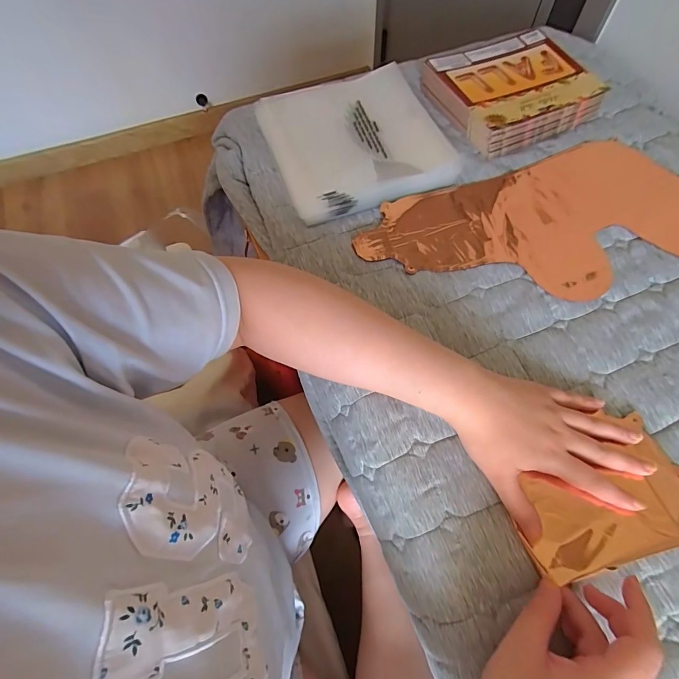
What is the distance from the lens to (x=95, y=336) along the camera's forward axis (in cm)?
24.9

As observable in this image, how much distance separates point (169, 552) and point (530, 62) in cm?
72.3

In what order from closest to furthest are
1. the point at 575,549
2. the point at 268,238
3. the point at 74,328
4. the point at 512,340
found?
the point at 74,328
the point at 575,549
the point at 512,340
the point at 268,238

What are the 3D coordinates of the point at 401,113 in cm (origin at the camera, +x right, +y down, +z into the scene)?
(8.6, -30.5, 52.2)

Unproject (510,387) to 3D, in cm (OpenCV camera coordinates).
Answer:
(15.0, 4.2, 32.9)

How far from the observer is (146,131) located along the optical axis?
1480mm

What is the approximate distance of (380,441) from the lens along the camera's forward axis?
0.359 meters

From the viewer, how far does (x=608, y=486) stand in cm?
31.7

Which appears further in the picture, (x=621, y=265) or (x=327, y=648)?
(x=327, y=648)

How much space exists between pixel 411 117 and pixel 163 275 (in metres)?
0.407

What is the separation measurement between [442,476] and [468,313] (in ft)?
0.567

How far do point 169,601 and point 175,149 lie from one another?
1.604 metres

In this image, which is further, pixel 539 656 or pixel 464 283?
pixel 464 283

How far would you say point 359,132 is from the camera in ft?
1.691

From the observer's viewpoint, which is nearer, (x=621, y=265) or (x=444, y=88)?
(x=621, y=265)

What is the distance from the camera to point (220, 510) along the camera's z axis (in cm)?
28.9

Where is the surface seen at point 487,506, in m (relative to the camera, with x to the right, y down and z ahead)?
(0.129, 0.145, 0.328)

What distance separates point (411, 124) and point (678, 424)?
0.465 metres

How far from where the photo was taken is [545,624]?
0.255 m

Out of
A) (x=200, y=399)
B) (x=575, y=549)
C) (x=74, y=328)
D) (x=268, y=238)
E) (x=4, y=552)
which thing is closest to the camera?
(x=4, y=552)

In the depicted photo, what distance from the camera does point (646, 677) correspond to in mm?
216

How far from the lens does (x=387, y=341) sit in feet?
1.090

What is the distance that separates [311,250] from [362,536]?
0.419 metres
